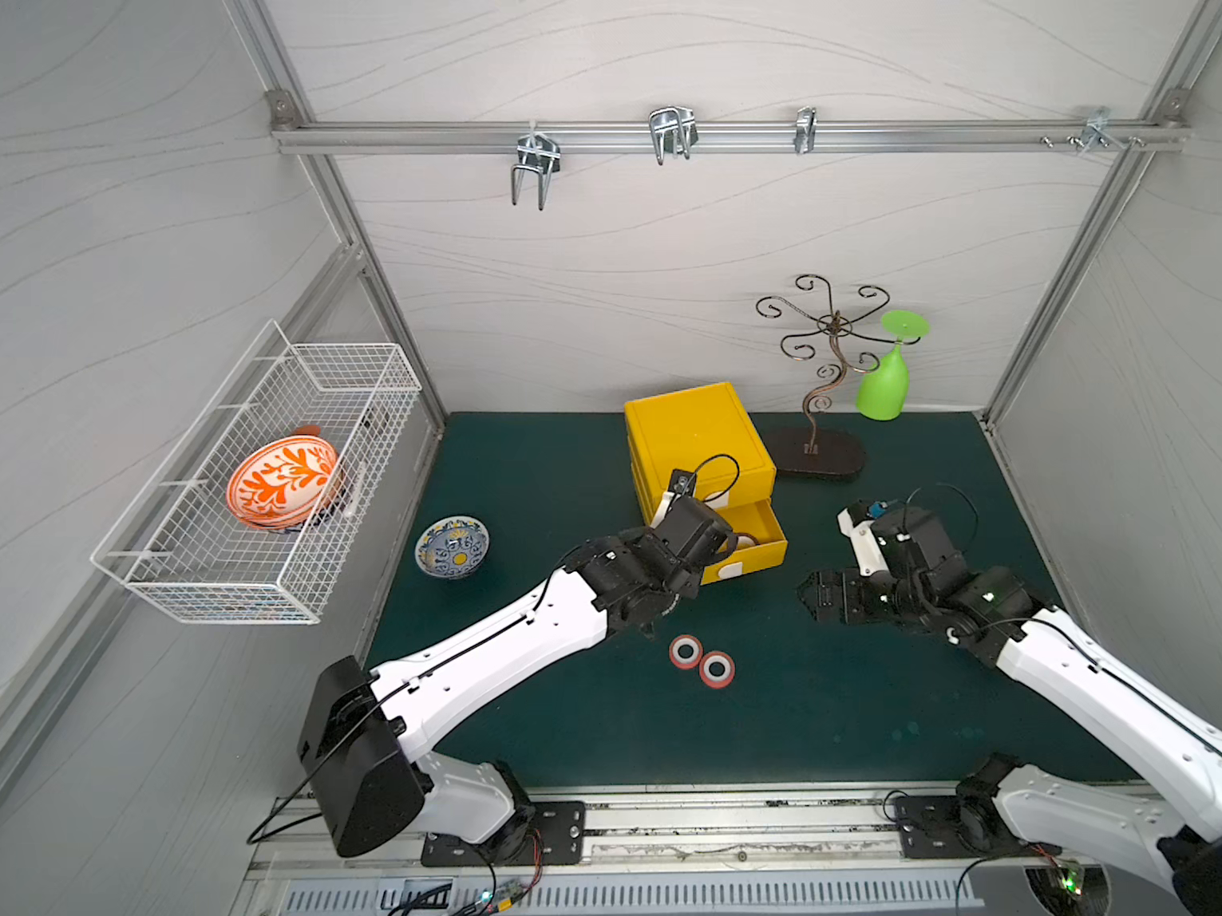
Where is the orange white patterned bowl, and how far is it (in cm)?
(282, 483), 68.4 cm
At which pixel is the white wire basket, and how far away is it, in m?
(262, 506), 0.658 m
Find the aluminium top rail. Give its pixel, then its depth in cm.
(1044, 136), 80.4 cm
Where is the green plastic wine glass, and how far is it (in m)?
(883, 382), 0.966 m
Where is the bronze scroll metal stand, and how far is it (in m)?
(808, 449), 1.154 m
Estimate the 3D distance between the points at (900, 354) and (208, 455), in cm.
93.7
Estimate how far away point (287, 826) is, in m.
0.441
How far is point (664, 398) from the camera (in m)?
0.948
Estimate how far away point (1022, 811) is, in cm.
61.4
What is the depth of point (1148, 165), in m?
0.857
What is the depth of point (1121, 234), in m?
0.916
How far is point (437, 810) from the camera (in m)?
0.520
